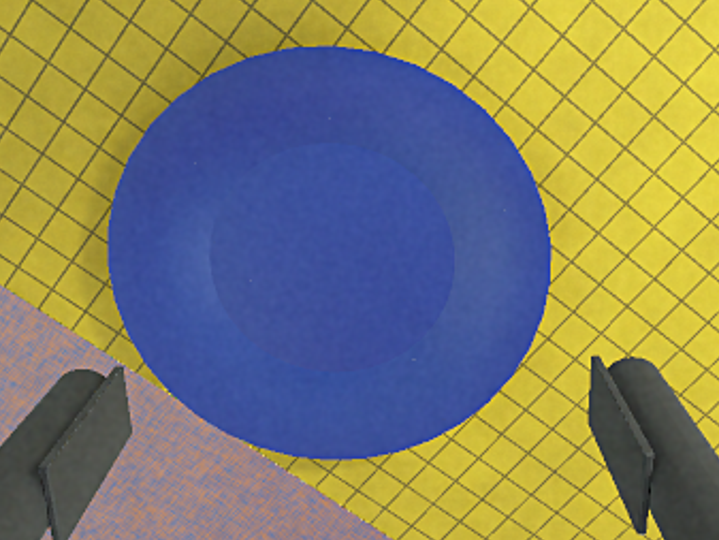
(1) In this picture, how far from the camera is the plate at (329, 252)?
Solution: 15.0 inches
(2) How far from the camera would you say the point at (11, 406) is?
Solution: 46.5 inches
(3) For the point at (301, 494) and the point at (673, 385), how much farther from the camera is the first?
Solution: 31.9 inches
(4) Compute the depth of the point at (65, 152) in camera coordinates.
Solution: 14.8 inches
